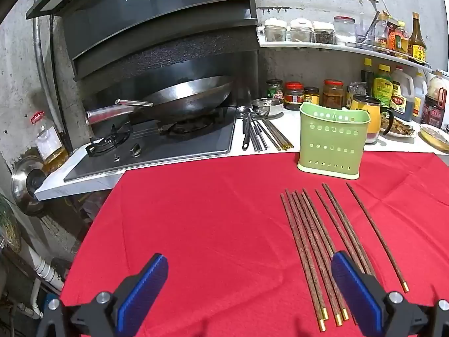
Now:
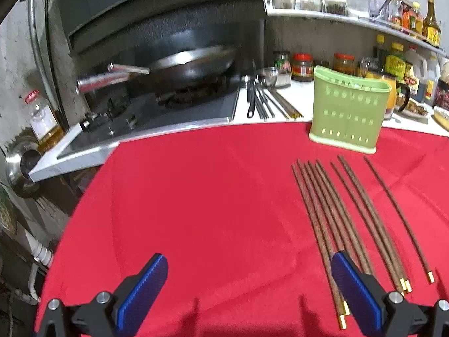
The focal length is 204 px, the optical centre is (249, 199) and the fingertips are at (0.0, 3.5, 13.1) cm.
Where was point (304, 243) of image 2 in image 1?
[289, 262]
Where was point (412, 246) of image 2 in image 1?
[387, 261]
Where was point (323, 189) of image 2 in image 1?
[307, 215]
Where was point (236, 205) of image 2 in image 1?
[232, 230]
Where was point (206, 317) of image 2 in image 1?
[207, 323]
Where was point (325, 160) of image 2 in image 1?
[310, 188]
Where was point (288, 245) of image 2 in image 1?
[276, 263]
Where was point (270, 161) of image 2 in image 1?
[261, 191]
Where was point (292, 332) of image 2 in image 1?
[281, 335]
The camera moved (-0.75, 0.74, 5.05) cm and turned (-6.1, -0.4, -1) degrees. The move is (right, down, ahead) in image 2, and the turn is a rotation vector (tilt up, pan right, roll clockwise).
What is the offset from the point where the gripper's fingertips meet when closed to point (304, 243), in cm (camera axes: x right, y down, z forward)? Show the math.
In image 1: (289, 262)
Lens distortion: small
With the camera's turn undone = (289, 262) rotated by (6.1, 0.4, 1) degrees = (289, 240)
Disparity in x = 289 - 304 = -15 px
Pixels from centre = 289 - 249 = 40 px
Depth = (focal length × move right - pixels from centre × move ahead) / disparity = (204 × (-0.75) - 40 × 5.05) / (-15) = (-153 - 202) / (-15) = -355 / (-15) = 23.7 cm
Right of the camera ≈ 6.7 cm
Down from the camera ≈ 5.4 cm
Offset = (right, down, depth) - fingertips = (6.7, 5.4, 23.7) - (0.0, 3.5, 13.1) = (6.7, 1.9, 10.6) cm
Between the fingers? no
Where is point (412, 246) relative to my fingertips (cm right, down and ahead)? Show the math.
In image 1: (387, 261)
Lens distortion: too large to triangulate
Estimated depth ≈ 20.2 cm
Right of the camera ≈ 21.9 cm
Down from the camera ≈ 6.3 cm
Offset = (right, down, depth) - fingertips = (21.9, 6.3, 20.2) - (0.0, 3.5, 13.1) = (21.9, 2.8, 7.1) cm
Between the fingers? no
